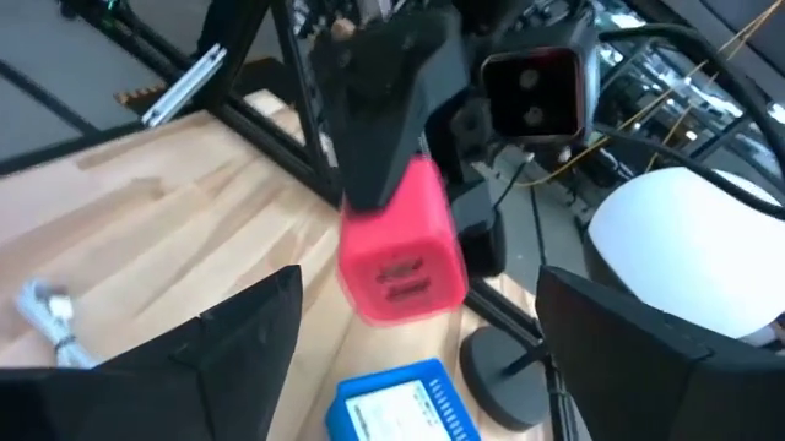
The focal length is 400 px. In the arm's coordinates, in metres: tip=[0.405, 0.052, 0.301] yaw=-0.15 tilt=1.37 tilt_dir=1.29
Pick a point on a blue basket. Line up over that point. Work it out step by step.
Blue basket: pixel (423, 375)
Spot straight below the gripper: (429, 286)
Error right in the image ≈ 0.203 m
Error up in the image ≈ 0.202 m, after correcting for the viewing angle (in raw pixels, the point is below the landing spot)
Image right, in the arm's axes = (cos(yaw), sin(yaw)) = (cos(-0.15), sin(-0.15)) = (0.989, -0.149)
Image up, in the arm's axes = (-sin(yaw), cos(yaw)) = (0.149, 0.989)
Move = error right * image right + error up * image up = 0.203 * (0.989, -0.149) + 0.202 * (0.149, 0.989) = (0.231, 0.170) m
New position = tip + move = (0.405, 0.052) + (0.231, 0.170) = (0.636, 0.222) m
Length of the move = sqrt(0.231^2 + 0.170^2) = 0.287 m
Already lined up (within 0.02 m)? 0.287 >= 0.02, so no
